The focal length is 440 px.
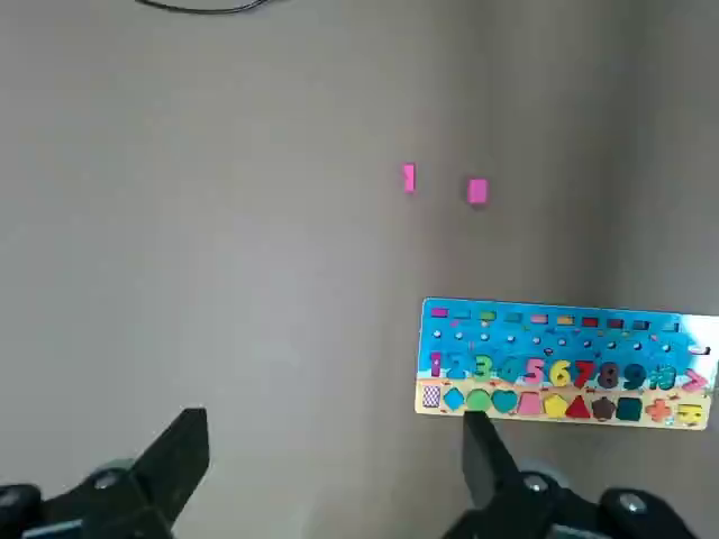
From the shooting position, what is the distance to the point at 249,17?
59.5cm

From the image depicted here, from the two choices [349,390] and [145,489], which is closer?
[145,489]

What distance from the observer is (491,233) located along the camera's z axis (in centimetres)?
62.9

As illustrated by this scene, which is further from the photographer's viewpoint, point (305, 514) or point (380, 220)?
point (305, 514)

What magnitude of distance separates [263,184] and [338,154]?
116mm

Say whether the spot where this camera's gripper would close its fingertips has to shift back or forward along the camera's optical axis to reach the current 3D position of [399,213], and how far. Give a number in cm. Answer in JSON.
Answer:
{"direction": "forward", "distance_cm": 47.2}

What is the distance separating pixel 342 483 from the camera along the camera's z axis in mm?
680

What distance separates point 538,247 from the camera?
630 millimetres

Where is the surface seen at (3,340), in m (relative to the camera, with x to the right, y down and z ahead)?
(-0.546, 0.100, 0.660)

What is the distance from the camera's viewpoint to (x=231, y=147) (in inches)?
24.32

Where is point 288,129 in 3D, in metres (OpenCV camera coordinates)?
(-0.103, -0.206, 0.614)

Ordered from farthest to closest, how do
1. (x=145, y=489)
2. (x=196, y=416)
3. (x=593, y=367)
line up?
(x=593, y=367) → (x=196, y=416) → (x=145, y=489)

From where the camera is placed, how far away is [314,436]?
671 mm

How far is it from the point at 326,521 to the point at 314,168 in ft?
1.80

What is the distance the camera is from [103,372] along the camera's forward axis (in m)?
0.66

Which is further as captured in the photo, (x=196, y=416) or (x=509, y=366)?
(x=509, y=366)

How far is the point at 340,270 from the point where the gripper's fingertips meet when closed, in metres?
0.49

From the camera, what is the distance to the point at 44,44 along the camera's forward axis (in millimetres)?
603

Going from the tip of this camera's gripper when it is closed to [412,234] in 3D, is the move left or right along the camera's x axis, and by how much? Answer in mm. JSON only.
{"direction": "right", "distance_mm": 83}

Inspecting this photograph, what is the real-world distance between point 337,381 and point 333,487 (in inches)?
6.90

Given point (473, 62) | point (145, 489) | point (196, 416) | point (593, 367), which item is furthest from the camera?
point (593, 367)

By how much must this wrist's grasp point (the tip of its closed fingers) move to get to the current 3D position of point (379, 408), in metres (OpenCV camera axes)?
(0.035, 0.152, 0.508)

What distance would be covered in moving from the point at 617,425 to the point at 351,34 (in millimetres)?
696

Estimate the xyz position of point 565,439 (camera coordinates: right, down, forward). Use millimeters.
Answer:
(314, 253, 666)

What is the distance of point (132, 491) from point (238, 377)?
59.3 cm

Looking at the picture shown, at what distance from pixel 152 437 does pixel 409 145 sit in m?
0.59

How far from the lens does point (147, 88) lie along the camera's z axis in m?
0.61
